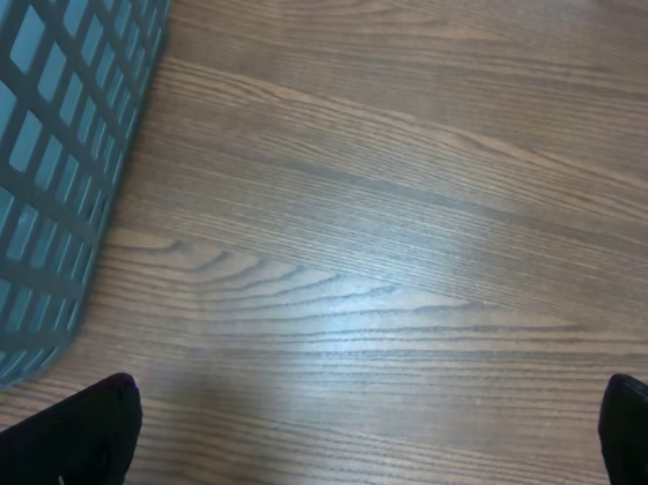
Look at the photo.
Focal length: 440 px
Work out how far the spot at (371, 457) is from the camera's viewpoint. Roughly is fine. Write numbers in words. -> Thirty-four centimetres.
What depth does the camera see the spot at (108, 249) at? Roughly is fine. Write numbers in words. -> Thirty-six centimetres.
How far is the spot at (533, 231) from me, looking through this camera? Roughly is fine. Write numbers in words. -> Thirty-nine centimetres.
The spot at (108, 249) to the spot at (376, 405), how far? Roughly is fine. Write numbers in words. -> Twenty-four centimetres.
distance camera the spot at (248, 308)
Roughly is fine. Write numbers in words. -> Thirty-six centimetres.
